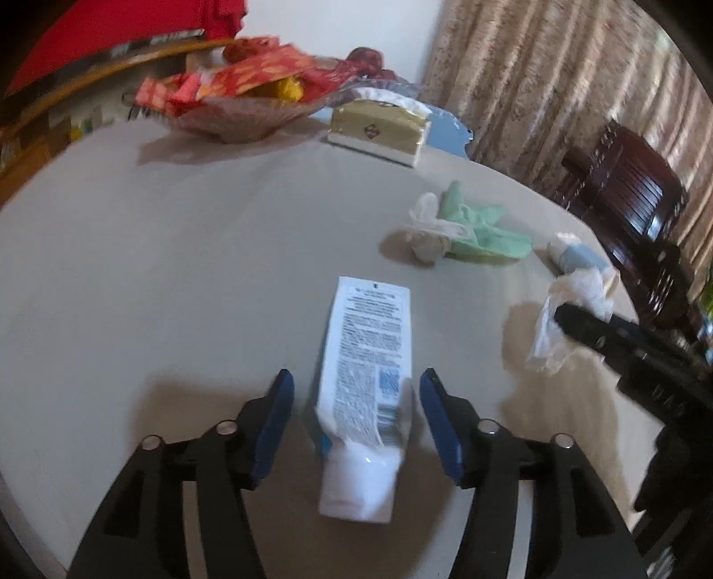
<question>Where in the image do you see the worktop, and how far from the camera (in m)?</question>
<answer>178,267, 0.151 metres</answer>
<question>Where in the image do you see a tissue, and how far from the camera (in m)?</question>
<answer>575,299, 0.121 metres</answer>
<question>Need depth of the white tube located at 368,392 from the camera.</question>
<answer>~0.122 metres</answer>
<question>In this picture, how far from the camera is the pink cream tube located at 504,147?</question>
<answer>Can't see any pink cream tube</answer>
